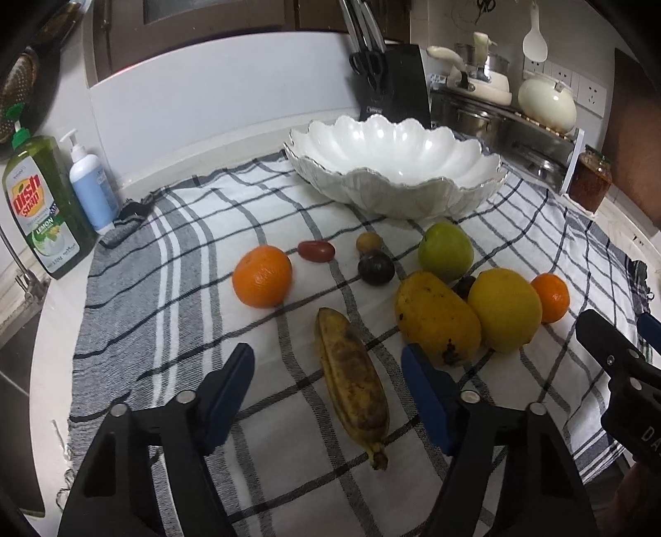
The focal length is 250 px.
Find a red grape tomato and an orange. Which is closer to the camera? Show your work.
Red grape tomato: at (315, 250), depth ~ 21.7 cm
Orange: at (262, 275), depth ~ 16.9 cm
Comparison: 16.9 < 21.7
Closer to the camera: orange
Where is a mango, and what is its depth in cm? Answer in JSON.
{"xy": [435, 316], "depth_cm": 14.2}
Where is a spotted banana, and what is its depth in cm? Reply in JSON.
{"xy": [353, 378], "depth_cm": 12.8}
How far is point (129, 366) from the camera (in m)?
0.15
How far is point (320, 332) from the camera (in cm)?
15.3
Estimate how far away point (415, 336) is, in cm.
14.6
